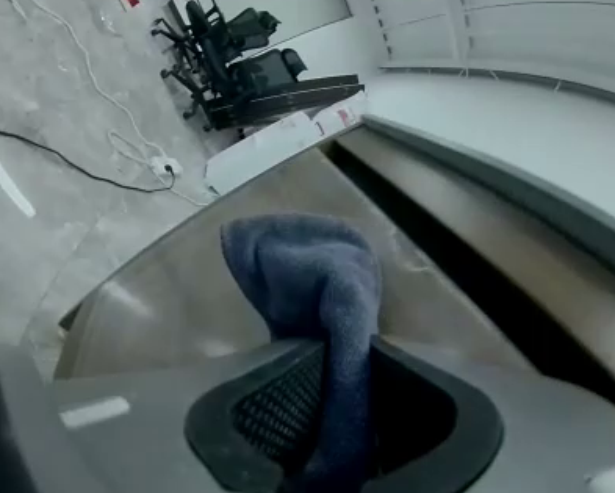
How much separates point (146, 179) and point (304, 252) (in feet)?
3.664

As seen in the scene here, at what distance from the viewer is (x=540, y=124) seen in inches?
31.72

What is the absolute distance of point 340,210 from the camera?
0.195 meters

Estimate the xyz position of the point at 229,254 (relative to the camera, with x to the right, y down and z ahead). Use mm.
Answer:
(-41, 4, 122)

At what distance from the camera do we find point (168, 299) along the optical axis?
0.755 ft

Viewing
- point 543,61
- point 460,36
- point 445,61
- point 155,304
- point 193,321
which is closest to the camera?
point 193,321

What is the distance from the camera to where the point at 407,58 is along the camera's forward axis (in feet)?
8.426

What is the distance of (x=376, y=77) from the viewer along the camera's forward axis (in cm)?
294.7

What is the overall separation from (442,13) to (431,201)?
3.092 metres

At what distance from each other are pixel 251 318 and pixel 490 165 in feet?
0.645

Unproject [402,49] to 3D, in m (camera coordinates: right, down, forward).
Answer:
(1.289, -2.881, 2.537)

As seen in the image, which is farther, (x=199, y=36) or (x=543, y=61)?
(x=199, y=36)

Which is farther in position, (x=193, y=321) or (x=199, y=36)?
(x=199, y=36)

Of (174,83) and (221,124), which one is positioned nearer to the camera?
(174,83)

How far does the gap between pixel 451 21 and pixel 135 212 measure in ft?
9.435

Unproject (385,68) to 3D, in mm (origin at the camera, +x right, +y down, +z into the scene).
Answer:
(1167, -2878, 3005)

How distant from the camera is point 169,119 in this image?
1.347 meters

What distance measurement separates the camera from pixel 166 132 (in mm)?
1255

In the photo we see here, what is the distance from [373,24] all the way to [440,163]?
424.0 centimetres

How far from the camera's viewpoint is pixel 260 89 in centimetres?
167.2

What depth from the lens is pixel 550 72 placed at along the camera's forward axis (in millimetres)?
869

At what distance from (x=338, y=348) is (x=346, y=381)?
0.59 inches

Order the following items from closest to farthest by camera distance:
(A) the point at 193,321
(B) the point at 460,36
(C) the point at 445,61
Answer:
(A) the point at 193,321, (B) the point at 460,36, (C) the point at 445,61
